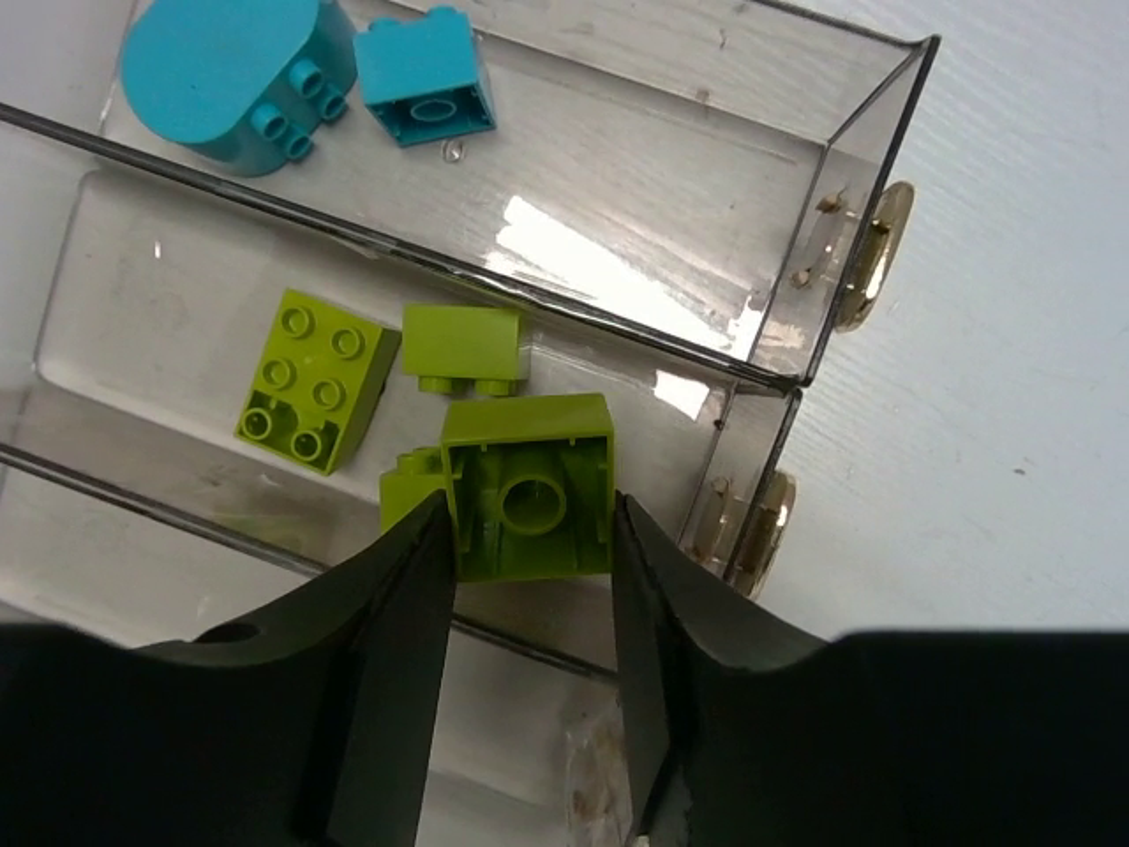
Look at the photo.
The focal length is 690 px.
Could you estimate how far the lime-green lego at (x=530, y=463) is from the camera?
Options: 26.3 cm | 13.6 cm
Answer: 13.6 cm
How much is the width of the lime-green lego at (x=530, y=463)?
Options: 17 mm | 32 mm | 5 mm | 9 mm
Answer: 32 mm
